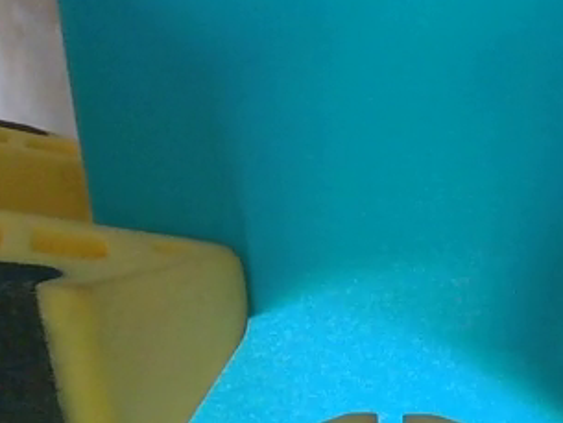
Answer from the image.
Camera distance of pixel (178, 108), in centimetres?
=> 12.3 centimeters
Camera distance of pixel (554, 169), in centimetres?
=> 8.7 centimeters
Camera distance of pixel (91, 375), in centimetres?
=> 8.9 centimeters
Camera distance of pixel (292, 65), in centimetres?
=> 10.8 centimeters
